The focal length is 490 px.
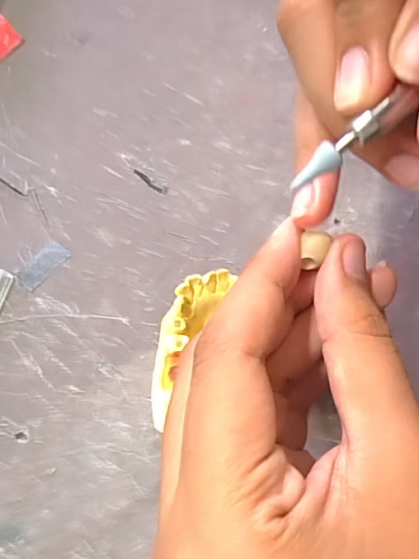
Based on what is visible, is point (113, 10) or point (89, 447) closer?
point (89, 447)

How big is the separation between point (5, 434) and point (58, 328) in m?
0.045

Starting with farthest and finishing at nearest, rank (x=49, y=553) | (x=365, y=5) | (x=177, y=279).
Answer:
(x=177, y=279) → (x=49, y=553) → (x=365, y=5)

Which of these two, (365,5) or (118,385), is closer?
(365,5)

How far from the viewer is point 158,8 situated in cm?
26.2

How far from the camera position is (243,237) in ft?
0.703

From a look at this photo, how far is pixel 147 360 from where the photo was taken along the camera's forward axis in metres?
0.198

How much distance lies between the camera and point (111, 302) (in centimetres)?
20.7

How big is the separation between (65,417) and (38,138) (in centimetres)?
13.0

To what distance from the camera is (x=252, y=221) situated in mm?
217

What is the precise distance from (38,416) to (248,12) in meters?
0.219

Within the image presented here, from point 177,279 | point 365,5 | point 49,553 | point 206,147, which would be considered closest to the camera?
point 365,5

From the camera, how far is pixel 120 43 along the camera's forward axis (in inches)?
10.08

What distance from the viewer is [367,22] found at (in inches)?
3.82

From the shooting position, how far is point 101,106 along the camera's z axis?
0.242 m

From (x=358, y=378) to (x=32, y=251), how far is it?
0.159m

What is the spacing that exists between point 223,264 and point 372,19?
0.126 metres

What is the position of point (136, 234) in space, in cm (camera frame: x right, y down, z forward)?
(-3.1, -1.9, 21.7)

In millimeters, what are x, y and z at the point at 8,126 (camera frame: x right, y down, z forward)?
(-93, -71, 242)

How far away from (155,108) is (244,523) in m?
0.201

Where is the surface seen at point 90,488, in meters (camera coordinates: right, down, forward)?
(-0.044, 0.078, 0.181)

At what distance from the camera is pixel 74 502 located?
0.180 metres

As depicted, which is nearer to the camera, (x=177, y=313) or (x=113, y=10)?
(x=177, y=313)
